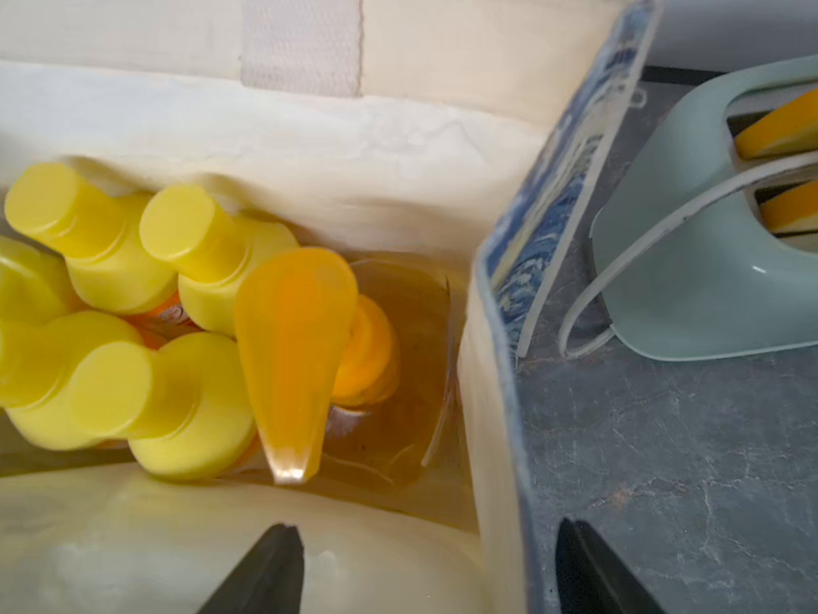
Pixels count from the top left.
[request] Suppose a light puff of air blows the pale green toaster slightly toward the camera's left. Do the pale green toaster and the orange pump bottle at (301, 344) end up further apart or closer together?
(1) further apart (2) closer together
[reply] (2)
[request] Trading the positions of the pale green toaster and the orange pump bottle at (301, 344), which of them, the orange pump bottle at (301, 344) or the pale green toaster, moves to the right?
(1) the orange pump bottle (2) the pale green toaster
[reply] (1)
